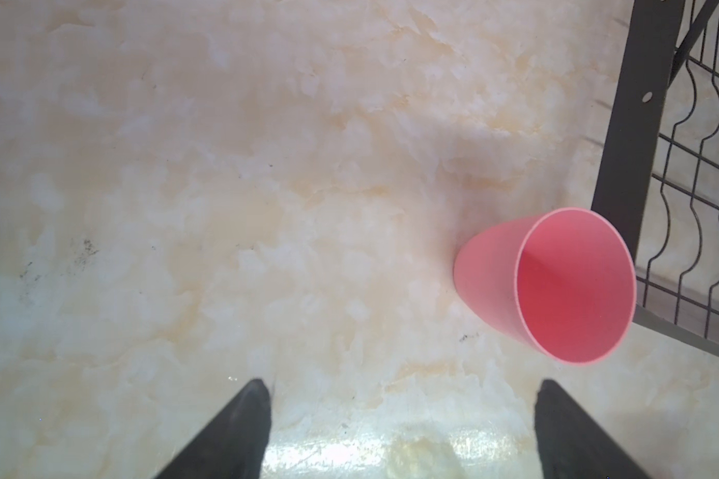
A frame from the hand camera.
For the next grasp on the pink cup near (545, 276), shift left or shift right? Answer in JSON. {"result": "right"}
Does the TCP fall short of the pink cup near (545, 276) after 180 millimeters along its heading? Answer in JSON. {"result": false}
